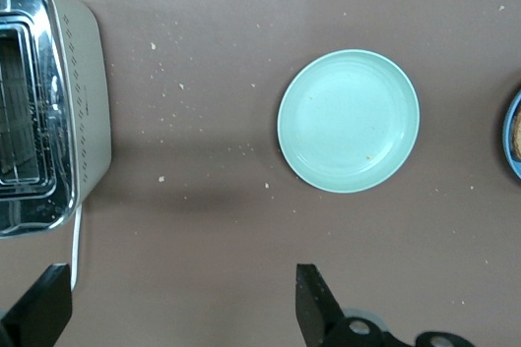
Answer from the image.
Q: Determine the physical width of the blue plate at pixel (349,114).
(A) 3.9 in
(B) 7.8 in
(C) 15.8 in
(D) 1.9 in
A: (B) 7.8 in
